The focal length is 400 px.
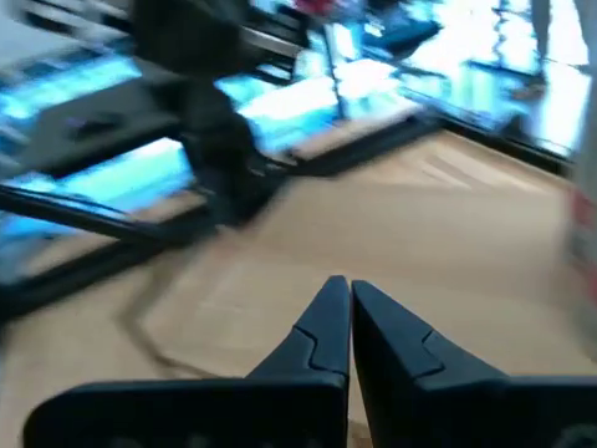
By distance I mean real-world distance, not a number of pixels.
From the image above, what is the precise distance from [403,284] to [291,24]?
0.206m

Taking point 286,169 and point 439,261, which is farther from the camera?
point 286,169

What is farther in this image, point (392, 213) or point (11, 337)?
point (11, 337)

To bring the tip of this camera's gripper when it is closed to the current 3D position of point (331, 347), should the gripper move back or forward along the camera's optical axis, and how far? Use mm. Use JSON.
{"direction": "back", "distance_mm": 42}

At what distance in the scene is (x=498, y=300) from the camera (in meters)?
0.218

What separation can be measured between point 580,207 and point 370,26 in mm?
3123

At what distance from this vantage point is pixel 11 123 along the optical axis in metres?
2.594

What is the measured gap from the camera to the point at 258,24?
29.0 centimetres

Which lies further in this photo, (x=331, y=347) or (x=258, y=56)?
(x=258, y=56)

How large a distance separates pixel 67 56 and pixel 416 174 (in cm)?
277.4

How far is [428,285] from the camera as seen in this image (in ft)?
0.781

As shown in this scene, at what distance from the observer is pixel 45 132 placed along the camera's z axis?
1.027m

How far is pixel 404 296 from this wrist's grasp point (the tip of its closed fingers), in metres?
0.138

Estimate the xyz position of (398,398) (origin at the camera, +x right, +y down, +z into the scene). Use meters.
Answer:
(0.016, 0.028, 0.064)

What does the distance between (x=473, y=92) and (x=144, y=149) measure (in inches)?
101.98

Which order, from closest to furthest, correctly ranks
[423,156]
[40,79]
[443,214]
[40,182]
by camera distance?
[443,214], [423,156], [40,182], [40,79]

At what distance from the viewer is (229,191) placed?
59.6 centimetres

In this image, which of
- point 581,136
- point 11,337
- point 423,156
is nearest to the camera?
point 581,136

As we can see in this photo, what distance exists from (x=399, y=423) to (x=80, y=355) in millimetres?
507

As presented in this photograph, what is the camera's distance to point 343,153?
2.257 feet

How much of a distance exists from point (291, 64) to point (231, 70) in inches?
2.18

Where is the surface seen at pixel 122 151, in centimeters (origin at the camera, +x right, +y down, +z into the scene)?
(-37.8, -15.7, 88.7)

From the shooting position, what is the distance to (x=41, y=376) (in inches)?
18.32

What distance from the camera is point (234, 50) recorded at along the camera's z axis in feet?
0.868

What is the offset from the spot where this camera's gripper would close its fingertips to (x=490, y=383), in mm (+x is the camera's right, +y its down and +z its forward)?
(2, -3, -71)

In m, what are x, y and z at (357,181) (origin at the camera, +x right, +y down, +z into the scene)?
(0.094, -0.067, 0.630)

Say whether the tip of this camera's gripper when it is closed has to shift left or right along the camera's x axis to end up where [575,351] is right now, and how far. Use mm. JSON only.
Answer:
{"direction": "right", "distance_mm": 115}
